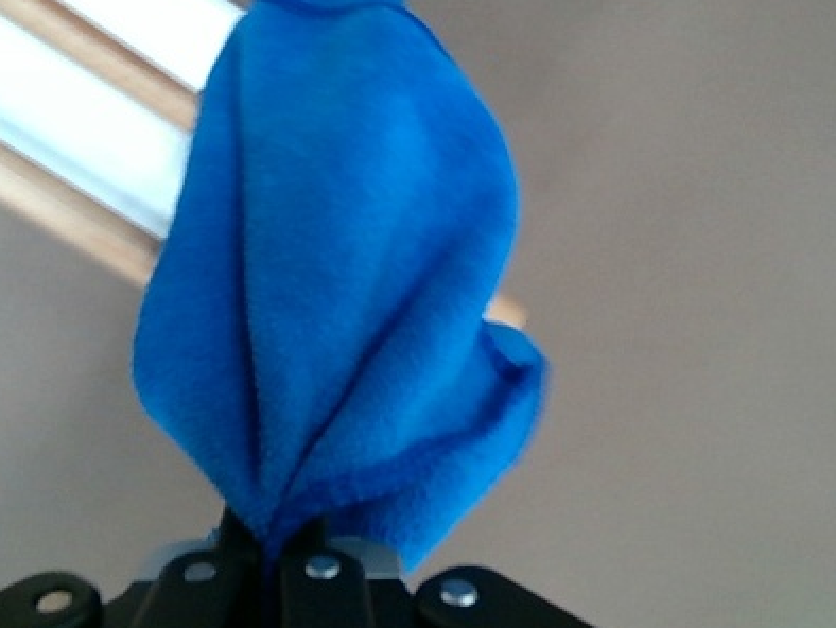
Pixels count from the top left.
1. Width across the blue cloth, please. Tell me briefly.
Approximately 0.061 m.
